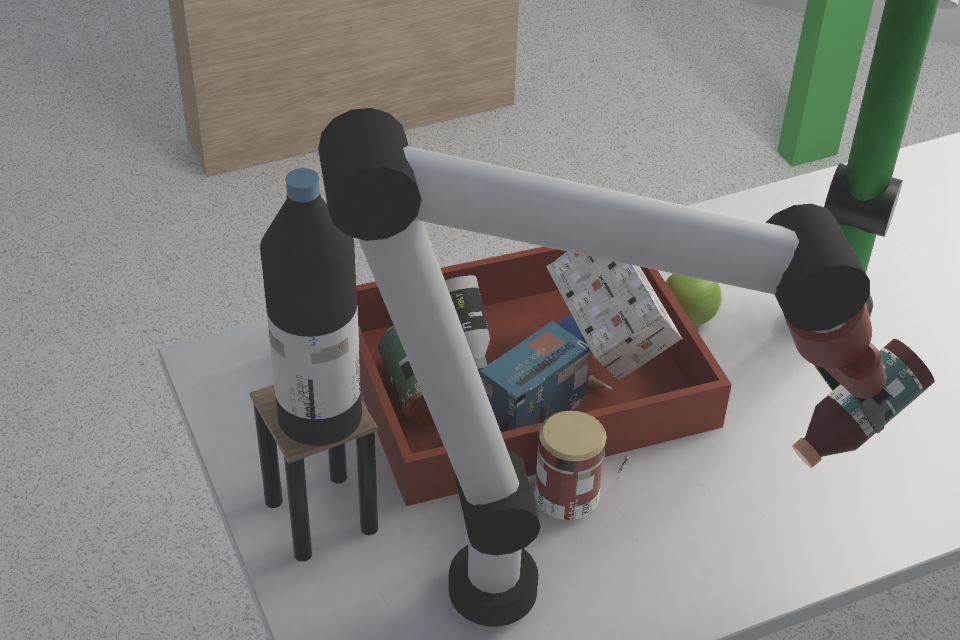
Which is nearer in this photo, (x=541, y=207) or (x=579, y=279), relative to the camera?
(x=541, y=207)

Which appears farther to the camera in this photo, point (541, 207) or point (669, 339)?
point (669, 339)

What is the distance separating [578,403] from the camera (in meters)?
1.778

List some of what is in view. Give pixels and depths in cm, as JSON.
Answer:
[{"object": "box", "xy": [537, 378], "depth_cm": 168.1}]

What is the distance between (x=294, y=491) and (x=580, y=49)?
253.5cm

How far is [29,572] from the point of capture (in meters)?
2.579

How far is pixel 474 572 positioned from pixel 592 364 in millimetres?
399

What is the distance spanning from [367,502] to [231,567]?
1.080 meters

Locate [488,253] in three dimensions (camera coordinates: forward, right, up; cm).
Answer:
(323.9, 1.9, 14.8)

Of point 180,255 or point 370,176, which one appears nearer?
point 370,176

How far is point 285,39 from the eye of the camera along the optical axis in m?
3.255

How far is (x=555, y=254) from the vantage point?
6.199 ft

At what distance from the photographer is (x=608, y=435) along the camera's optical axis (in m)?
1.701

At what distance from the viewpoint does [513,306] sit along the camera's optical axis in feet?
6.265

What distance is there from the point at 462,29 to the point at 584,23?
0.613 m

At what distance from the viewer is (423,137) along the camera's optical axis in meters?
3.549

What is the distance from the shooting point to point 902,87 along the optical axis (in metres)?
1.623

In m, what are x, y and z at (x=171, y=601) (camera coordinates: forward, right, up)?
(2.541, -0.537, -0.490)
